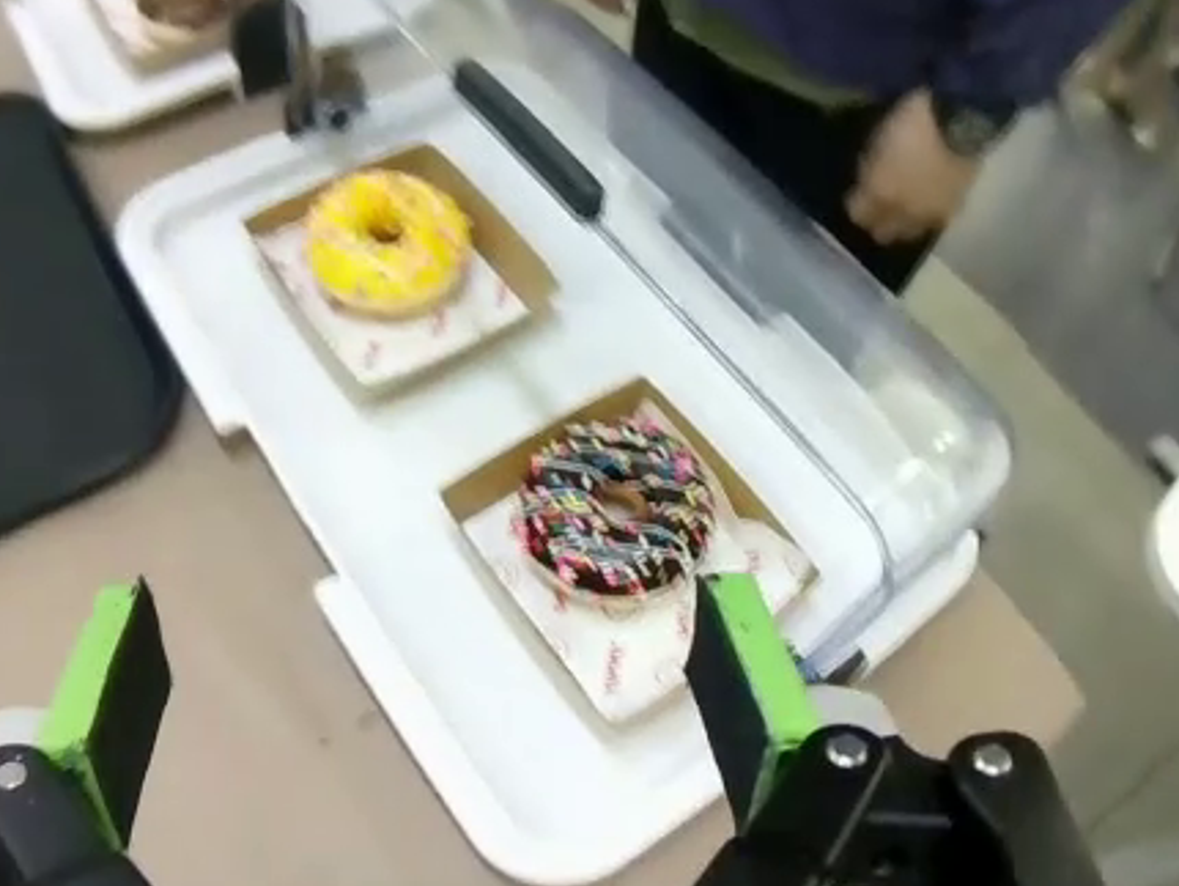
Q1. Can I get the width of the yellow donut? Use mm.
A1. The yellow donut has a width of 91 millimeters.

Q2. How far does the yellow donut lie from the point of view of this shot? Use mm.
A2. The camera is separated from the yellow donut by 581 millimeters.

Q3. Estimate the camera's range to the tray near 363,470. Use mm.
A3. Relative to the camera, the tray near 363,470 sits at a depth of 516 millimeters.

